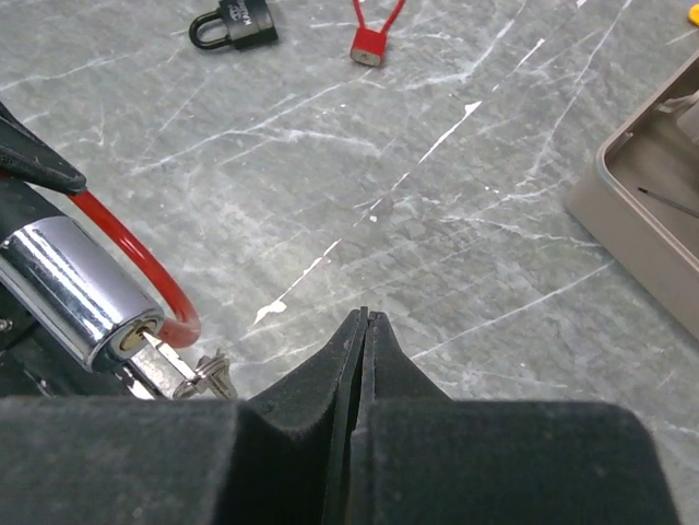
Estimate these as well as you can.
Query: Okay, how far behind the point at [0, 156] does the point at [579, 98] sit?
Result: approximately 357 mm
Query: The point at [115, 276] is how far from the camera?
Result: approximately 134 mm
Query: For this image, determine the depth of the point at [555, 111].
Result: approximately 498 mm
Query: depth from camera for the point at [204, 223]
Result: approximately 477 mm
Query: In the actual world, the point at [230, 347] is how far from the point at [0, 156]?
Result: approximately 327 mm
Query: the depth at the point at [230, 347]?
Result: approximately 451 mm
Query: Can you tell how far the point at [305, 73] is from the camera?
Result: approximately 510 mm
